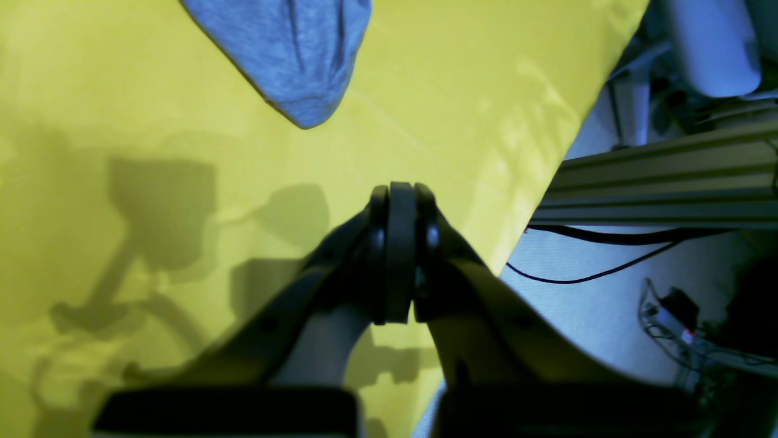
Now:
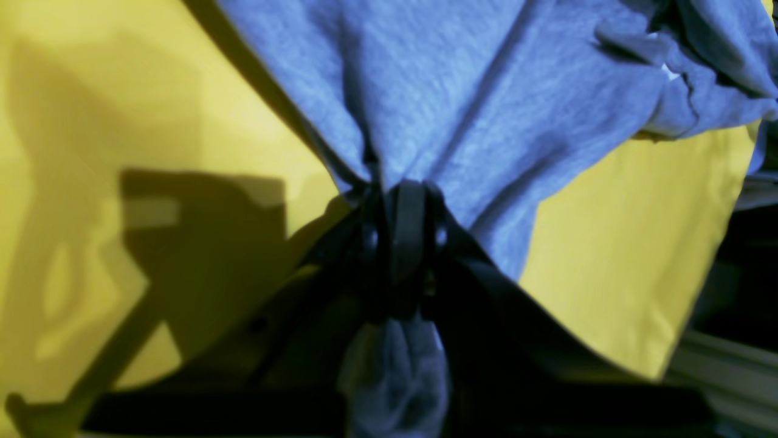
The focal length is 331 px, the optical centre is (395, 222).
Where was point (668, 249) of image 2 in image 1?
[563, 51]
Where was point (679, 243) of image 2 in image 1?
[574, 48]
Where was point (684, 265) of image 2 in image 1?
[585, 69]
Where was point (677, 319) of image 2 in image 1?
[586, 114]
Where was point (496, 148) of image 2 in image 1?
out of view
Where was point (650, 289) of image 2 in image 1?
[548, 80]
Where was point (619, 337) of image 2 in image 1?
[521, 111]
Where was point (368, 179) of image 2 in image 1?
out of view
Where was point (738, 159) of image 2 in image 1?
out of view
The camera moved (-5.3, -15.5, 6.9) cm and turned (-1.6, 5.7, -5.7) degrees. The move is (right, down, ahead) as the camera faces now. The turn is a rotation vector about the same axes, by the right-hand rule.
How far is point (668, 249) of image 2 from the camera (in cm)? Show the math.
Same point in image 1: (563, 51)
Lens distortion: small
With the camera's turn undone = (563, 51) rotated by (1.6, -5.7, 5.7) degrees = (541, 63)
Disparity in y = 63 - 249 = -186 px
Pixels from centre = 63 - 222 = -159 px
Depth = (focal length * move down - pixels from centre * move ahead) / disparity = (331 * (-15.5) - (-159) * 6.9) / (-186) = (-5130.5 - (-1097.1)) / (-186) = -4033.4 / (-186) = 21.7 cm
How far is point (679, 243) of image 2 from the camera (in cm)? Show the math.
Same point in image 1: (574, 48)
Lens distortion: small
With the camera's turn undone = (574, 48) rotated by (1.6, -5.7, 5.7) degrees = (552, 62)
Disparity in y = 62 - 243 = -181 px
Pixels from centre = 62 - 222 = -160 px
Depth = (focal length * move down - pixels from centre * move ahead) / disparity = (331 * (-15.5) - (-160) * 6.9) / (-181) = (-5130.5 - (-1104)) / (-181) = -4026.5 / (-181) = 22.2 cm
